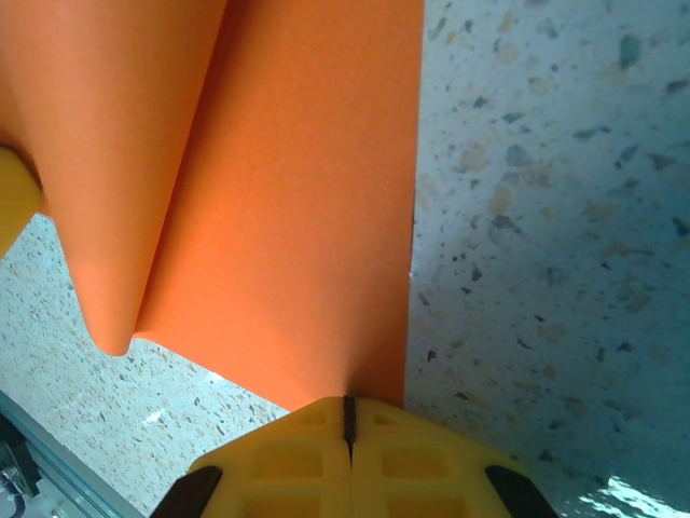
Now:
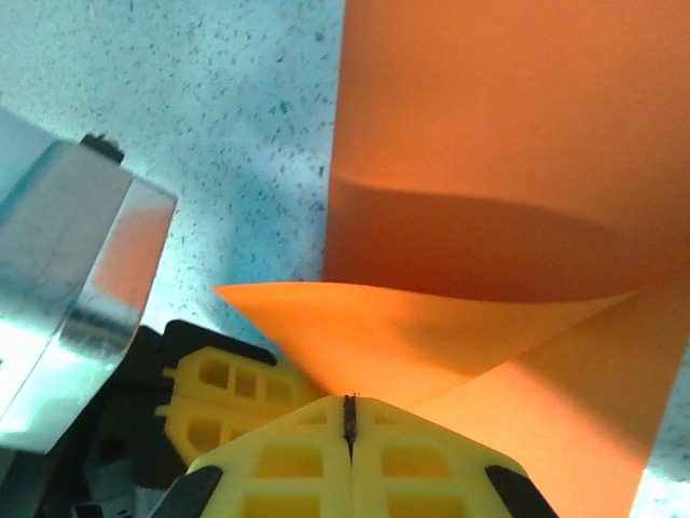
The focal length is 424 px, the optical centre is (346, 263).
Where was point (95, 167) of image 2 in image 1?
out of view
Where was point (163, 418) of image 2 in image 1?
out of view
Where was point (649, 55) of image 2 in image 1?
out of view
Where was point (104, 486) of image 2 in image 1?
out of view
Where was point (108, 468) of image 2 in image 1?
out of view
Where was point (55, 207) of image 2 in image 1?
out of view
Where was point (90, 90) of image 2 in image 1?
out of view
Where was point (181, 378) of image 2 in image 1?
out of view
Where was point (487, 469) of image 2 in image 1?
on the gripper
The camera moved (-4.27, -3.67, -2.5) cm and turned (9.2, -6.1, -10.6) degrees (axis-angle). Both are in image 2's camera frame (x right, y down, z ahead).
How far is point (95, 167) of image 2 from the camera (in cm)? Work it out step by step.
Match in image 1: out of view, so can't triangulate
Estimated depth ~ 7.5 cm
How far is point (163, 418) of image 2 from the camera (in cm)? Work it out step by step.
Match in image 1: out of view, so can't triangulate
Estimated depth ~ 11.2 cm
